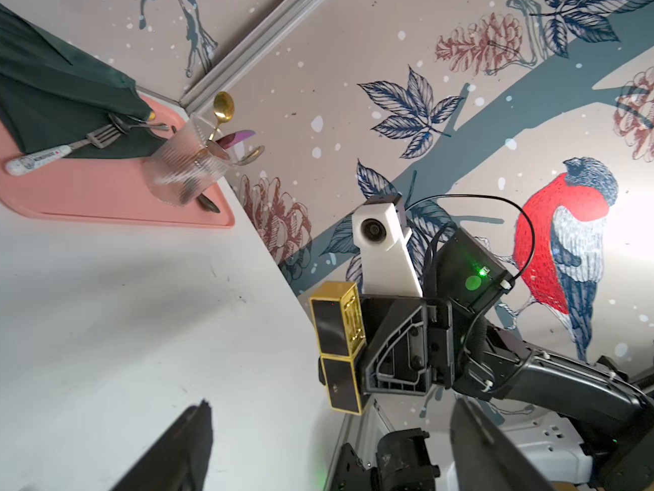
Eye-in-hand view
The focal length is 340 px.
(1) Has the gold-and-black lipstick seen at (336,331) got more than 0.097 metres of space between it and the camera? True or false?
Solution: true
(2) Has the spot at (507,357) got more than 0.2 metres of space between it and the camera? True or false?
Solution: true
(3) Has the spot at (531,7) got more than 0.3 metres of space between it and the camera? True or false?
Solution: true
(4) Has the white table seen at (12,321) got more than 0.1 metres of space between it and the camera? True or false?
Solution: true
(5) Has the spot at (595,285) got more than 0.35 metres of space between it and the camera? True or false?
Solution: true
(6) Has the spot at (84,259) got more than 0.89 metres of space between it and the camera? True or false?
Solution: false
